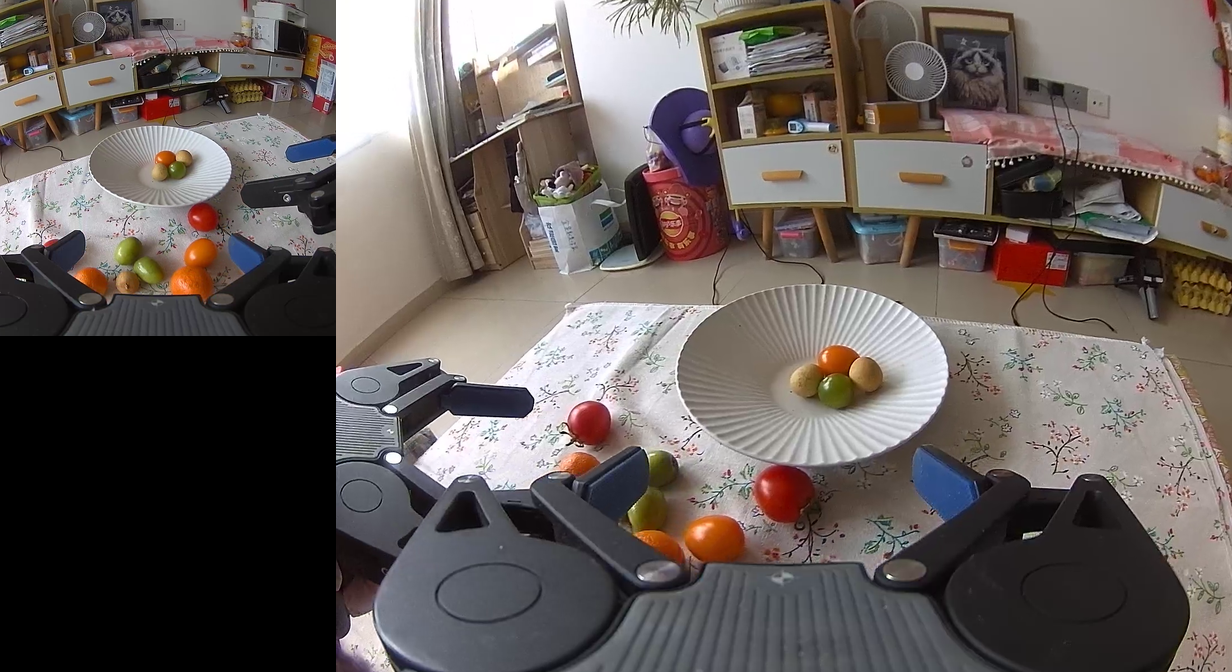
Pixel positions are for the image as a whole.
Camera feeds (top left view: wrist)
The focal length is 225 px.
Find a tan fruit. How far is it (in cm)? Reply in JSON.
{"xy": [127, 282], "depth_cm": 20.6}
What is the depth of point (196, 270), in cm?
19.5
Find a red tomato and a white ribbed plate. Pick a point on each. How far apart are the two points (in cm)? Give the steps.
Red tomato: at (203, 216), depth ~ 25.9 cm
White ribbed plate: at (116, 160), depth ~ 34.5 cm
Gap across the image ~ 14.0 cm
Depth gap = 34.5 - 25.9 = 8.6 cm
Straight-line distance = sqrt(gap across the image**2 + depth gap**2) = sqrt(14.0**2 + 8.6**2) = 16.4 cm
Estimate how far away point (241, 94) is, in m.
1.40
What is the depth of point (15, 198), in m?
0.34
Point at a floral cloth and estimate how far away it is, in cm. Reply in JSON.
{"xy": [13, 198], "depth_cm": 33.7}
